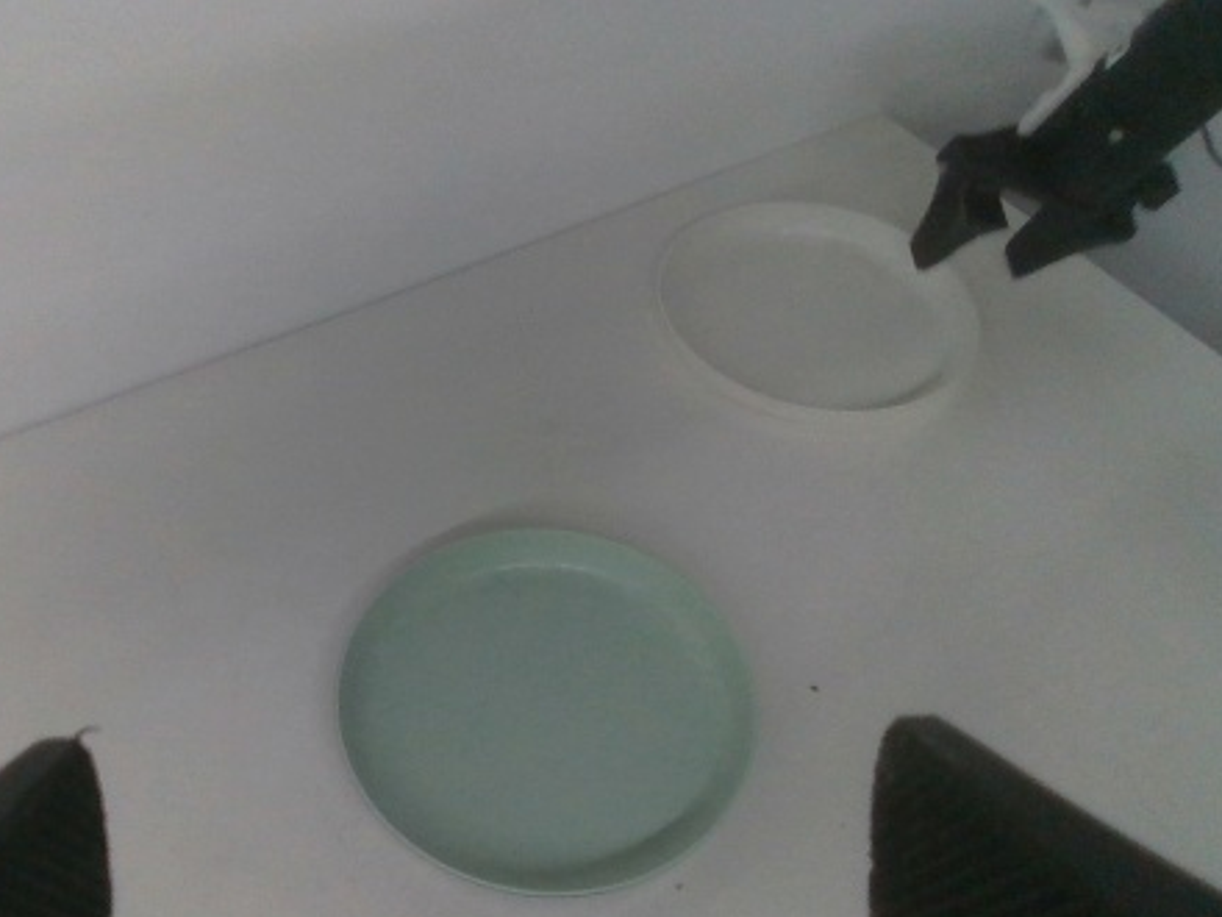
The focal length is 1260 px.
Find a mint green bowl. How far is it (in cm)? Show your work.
Position in the image: (545, 696)
Opposite edges: (340, 711), (751, 711)
Size in the image = 751 - 340 = 411 px
Real size: about 18.7 cm
Depth = focal length * real size / size in the image = 1260 * 18.7 / 411 = 57.3 cm
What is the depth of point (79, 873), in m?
0.110
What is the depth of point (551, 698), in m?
0.586
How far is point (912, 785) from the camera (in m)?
0.109
